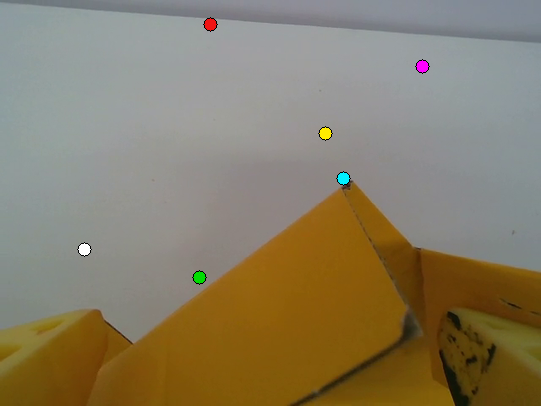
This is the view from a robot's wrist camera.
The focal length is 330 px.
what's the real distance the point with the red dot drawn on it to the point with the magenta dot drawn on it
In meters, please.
0.250 m
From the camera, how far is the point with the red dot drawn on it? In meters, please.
0.375 m
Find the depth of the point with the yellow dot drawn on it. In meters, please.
0.323 m
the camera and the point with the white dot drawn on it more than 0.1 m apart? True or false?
true
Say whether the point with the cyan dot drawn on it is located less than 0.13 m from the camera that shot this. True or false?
false
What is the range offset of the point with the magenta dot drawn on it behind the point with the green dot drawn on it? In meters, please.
0.137 m
